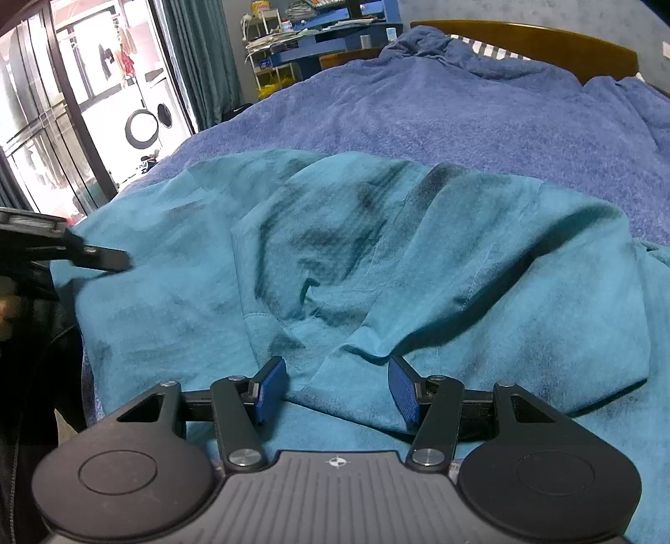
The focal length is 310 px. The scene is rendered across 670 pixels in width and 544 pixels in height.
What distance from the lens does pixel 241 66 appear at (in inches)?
89.48

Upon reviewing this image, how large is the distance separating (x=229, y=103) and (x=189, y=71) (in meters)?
0.534

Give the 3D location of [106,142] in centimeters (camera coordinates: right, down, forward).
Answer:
(-269.1, -177.3, 266.0)

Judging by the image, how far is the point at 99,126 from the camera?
8.228 ft

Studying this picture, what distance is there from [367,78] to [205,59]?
5.716 feet

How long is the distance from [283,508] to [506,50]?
7.371 ft

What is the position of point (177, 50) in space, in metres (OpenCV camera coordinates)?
(-1.259, -1.931, 1.710)

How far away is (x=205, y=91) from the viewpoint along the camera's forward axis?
2.114 meters

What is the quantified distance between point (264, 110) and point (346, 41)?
3.503 feet

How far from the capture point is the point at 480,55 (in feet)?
4.366

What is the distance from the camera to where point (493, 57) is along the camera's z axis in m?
1.317

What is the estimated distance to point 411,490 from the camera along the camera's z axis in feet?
0.168

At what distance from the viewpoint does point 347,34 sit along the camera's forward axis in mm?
1447

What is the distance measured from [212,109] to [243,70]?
21.00 inches

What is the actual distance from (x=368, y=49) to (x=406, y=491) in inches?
78.63

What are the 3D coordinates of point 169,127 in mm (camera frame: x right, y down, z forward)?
(-2024, -2026, 3067)

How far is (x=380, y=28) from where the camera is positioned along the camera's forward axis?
1.480 metres

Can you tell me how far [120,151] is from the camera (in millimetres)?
2856
